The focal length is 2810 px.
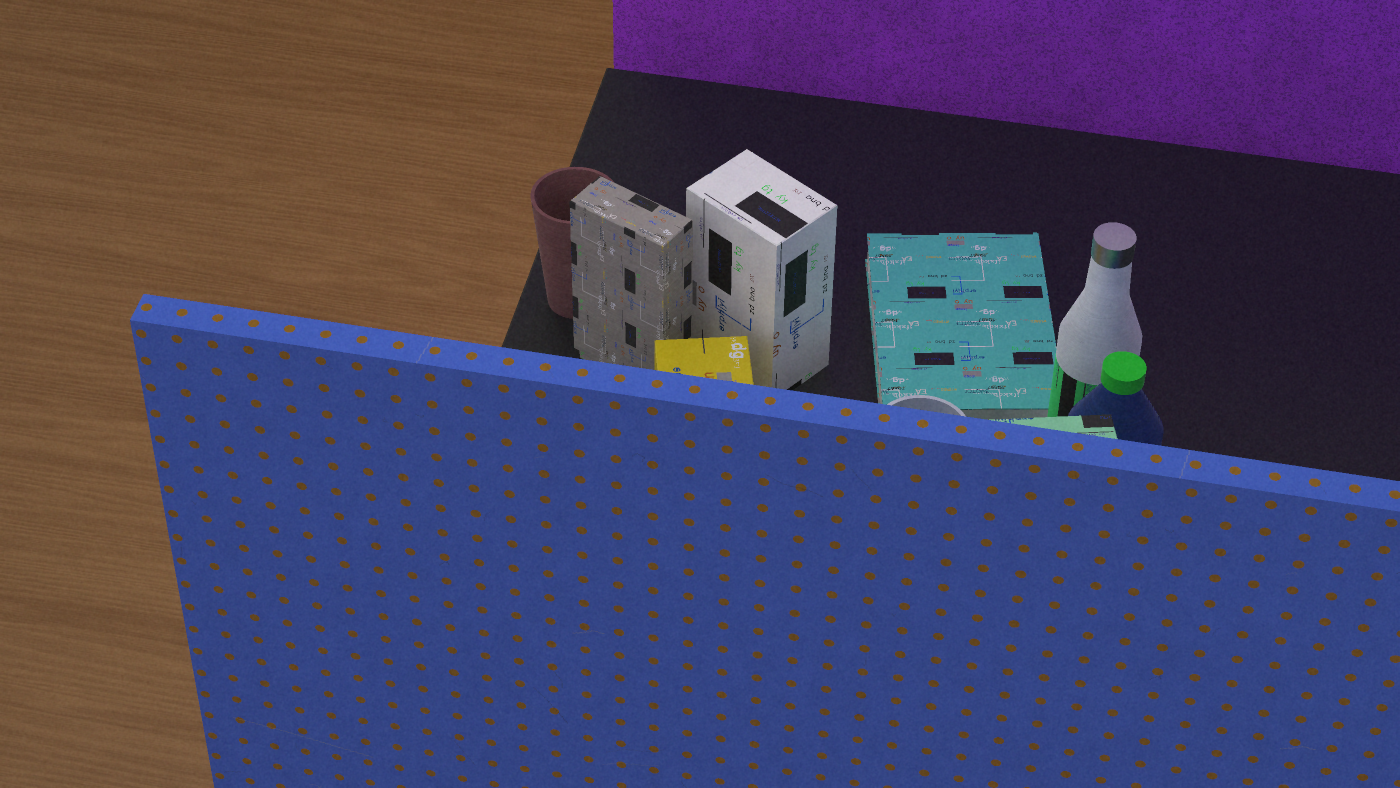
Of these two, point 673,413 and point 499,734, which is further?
point 499,734

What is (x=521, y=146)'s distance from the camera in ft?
12.484

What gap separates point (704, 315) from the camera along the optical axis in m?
2.171

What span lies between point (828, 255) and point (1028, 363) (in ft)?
0.599

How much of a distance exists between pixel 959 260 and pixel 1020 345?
0.107 m

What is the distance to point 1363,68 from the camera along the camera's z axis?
2397 mm

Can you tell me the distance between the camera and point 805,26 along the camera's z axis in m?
2.487

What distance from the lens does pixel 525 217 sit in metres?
3.699

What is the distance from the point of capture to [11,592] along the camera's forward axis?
3218mm

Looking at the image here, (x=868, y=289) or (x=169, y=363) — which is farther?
(x=868, y=289)

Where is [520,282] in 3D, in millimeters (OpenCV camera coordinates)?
(-231, -143, 3607)

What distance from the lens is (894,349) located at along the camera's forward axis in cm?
217.4

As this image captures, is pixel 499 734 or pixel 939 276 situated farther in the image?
pixel 939 276

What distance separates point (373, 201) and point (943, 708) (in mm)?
2353

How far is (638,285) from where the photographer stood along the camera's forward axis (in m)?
2.107

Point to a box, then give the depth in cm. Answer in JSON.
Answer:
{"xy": [764, 267], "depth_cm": 207.9}

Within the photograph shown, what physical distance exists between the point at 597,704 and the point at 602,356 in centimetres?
68.5

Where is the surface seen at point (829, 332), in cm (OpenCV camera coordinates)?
(10.0, -4.8, 217.7)
